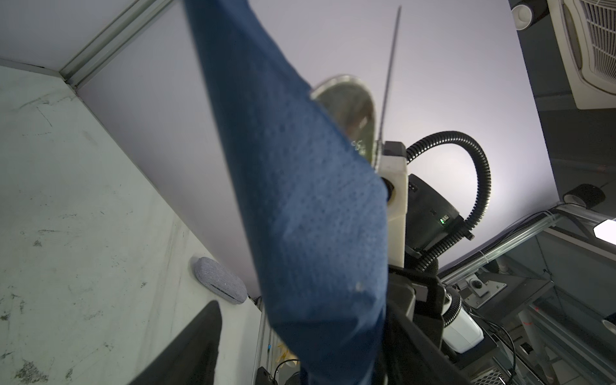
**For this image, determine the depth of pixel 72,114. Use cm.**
The depth is 42.3 cm.

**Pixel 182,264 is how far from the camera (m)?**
Roughly 0.473 m from the viewpoint.

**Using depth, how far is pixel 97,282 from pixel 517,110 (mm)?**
Roughly 971 mm.

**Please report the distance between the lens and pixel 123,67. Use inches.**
19.9 in.

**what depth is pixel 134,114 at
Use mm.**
535 mm from the camera.

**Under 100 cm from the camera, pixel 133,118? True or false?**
True

